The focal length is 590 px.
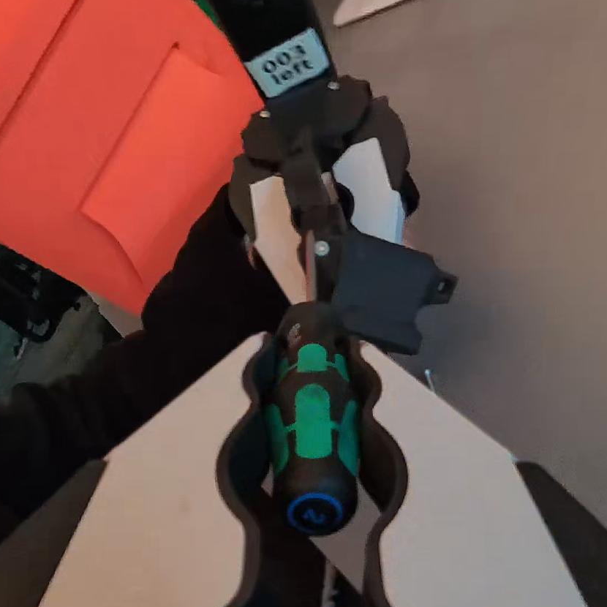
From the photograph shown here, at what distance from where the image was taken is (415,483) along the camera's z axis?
8.6 centimetres

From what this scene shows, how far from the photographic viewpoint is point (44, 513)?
0.08 m

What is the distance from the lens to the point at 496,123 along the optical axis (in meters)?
0.43

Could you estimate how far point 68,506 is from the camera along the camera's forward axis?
0.08 metres

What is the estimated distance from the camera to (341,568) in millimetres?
306

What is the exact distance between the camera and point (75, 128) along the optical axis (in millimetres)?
600

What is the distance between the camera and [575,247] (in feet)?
1.03
